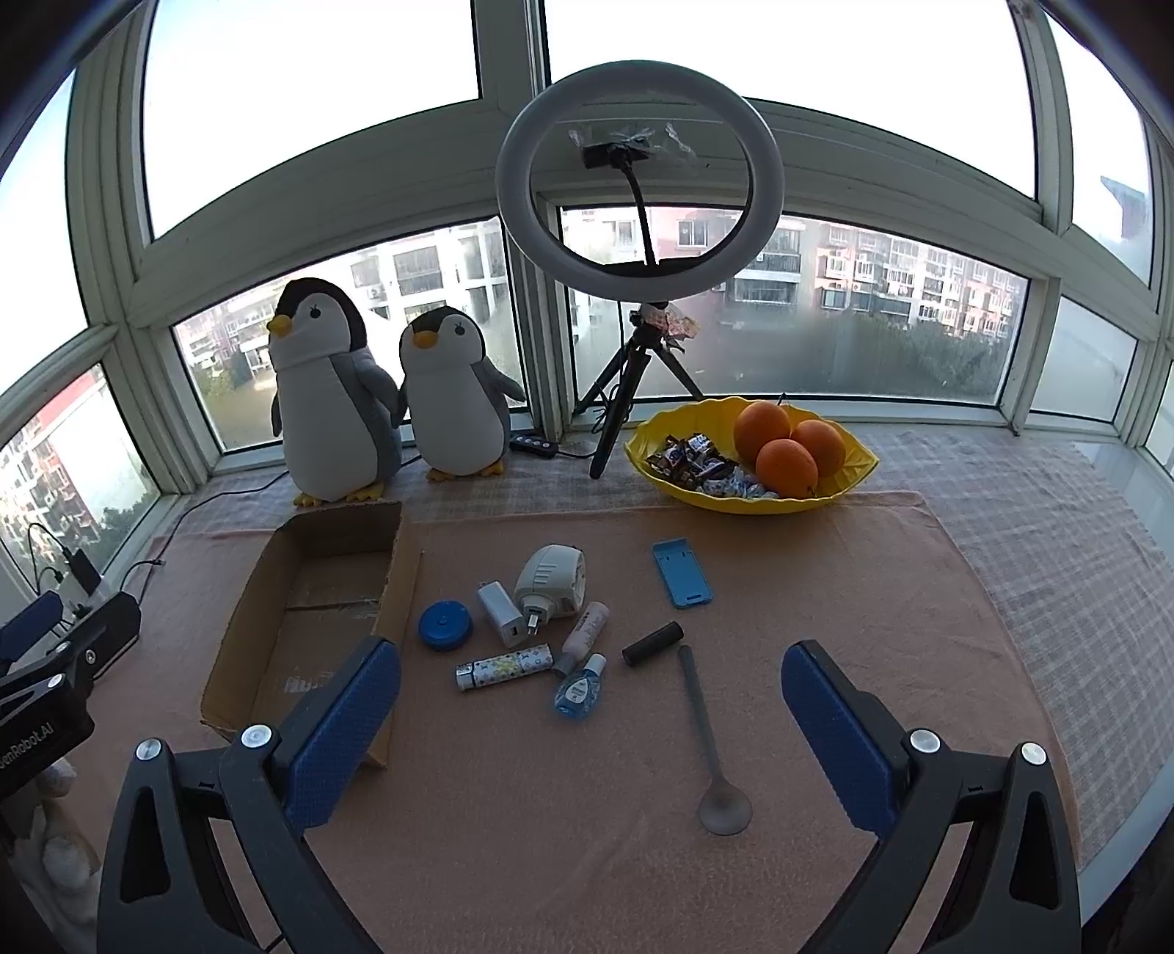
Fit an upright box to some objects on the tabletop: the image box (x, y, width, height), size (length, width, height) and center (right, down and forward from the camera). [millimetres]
1. small blue bottle: [554, 654, 52, 65]; [55, 26, 18]; [-1, 161, 320] mm
2. white plug-in device: [513, 544, 73, 92]; [72, 48, 53]; [-29, 99, 378] mm
3. white plug-in device: [477, 581, 50, 67]; [47, 23, 35]; [-72, 120, 370] mm

